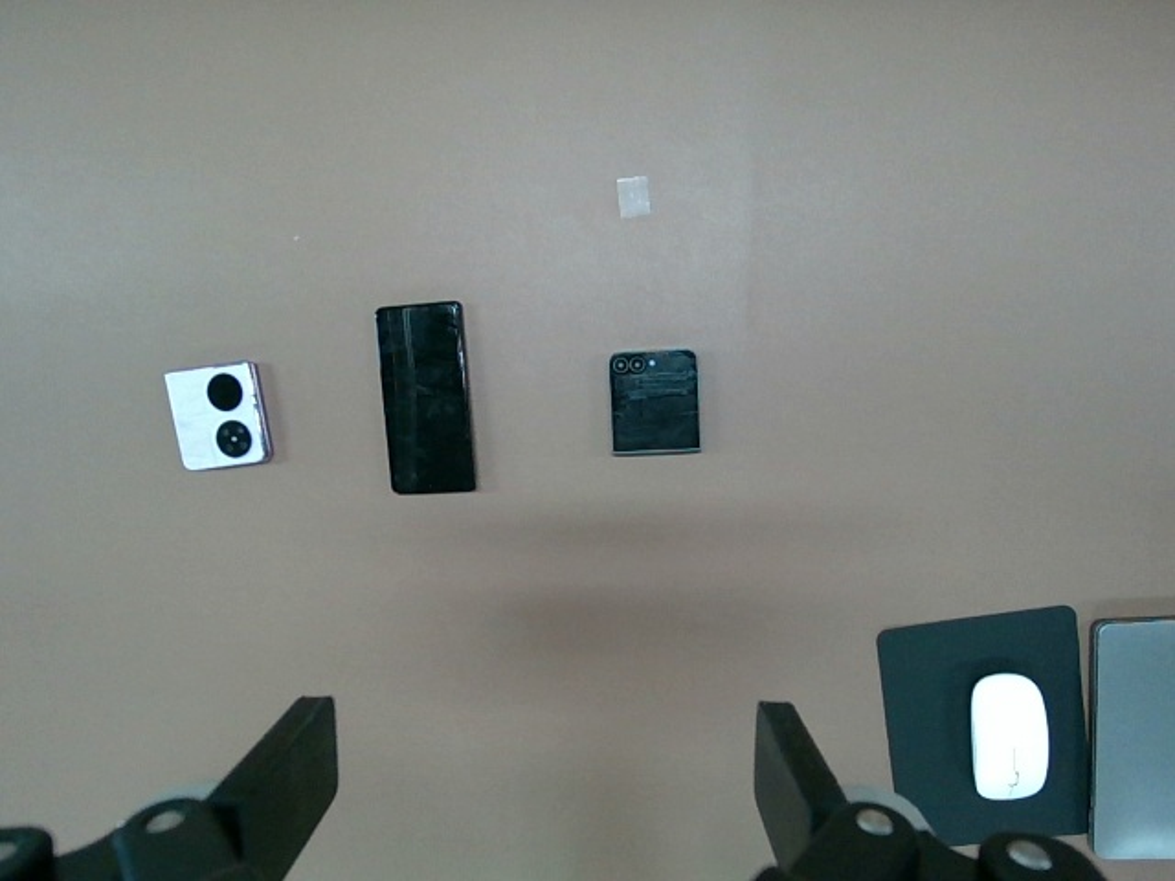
the white mouse at pixel column 1008, row 735 broader than 3.8 inches
Answer yes or no.
no

the long black slab at pixel column 428, row 399 broader than 4 inches
Answer yes or no.
no

Can u tell how long the long black slab at pixel column 428, row 399 is
Answer in inches. No need to be exact.
approximately 6 inches

How long does the white mouse at pixel column 1008, row 735 measure from end to end? Answer in inches. No need to be exact.
approximately 4 inches

Estimate the distance between the camera and the shut grey laptop at pixel column 1135, row 735. Answer in inches. No need to be exact.
approximately 23 inches

